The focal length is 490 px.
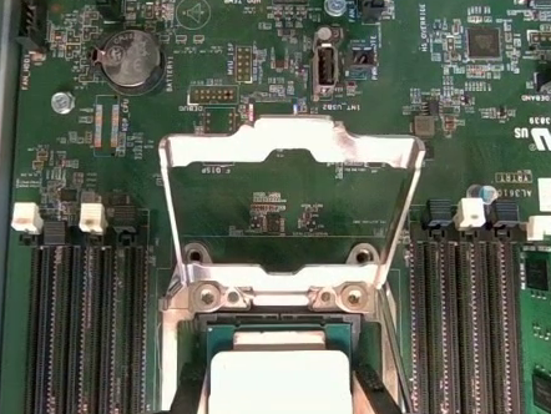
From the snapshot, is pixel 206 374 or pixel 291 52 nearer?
pixel 206 374

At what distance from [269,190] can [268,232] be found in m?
0.014

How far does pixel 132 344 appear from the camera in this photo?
159mm

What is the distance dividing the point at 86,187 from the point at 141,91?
0.038 m

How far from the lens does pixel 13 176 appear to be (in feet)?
0.534

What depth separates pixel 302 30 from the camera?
17.0 centimetres

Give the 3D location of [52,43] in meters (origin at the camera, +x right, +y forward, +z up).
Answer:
(-0.078, 0.166, 0.058)

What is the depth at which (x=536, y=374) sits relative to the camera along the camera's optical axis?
0.503ft

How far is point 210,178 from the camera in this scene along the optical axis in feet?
0.543

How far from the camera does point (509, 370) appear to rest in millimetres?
162

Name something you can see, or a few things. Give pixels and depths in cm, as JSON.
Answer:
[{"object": "cpu cover", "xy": [287, 140], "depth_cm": 11.1}]

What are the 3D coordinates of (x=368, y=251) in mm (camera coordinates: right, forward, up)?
(30, 165, -14)

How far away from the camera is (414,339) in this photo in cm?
16.3

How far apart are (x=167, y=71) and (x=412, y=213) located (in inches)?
3.78

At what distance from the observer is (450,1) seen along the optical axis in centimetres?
17.3

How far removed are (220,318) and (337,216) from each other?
2.00 inches

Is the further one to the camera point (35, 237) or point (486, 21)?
point (486, 21)
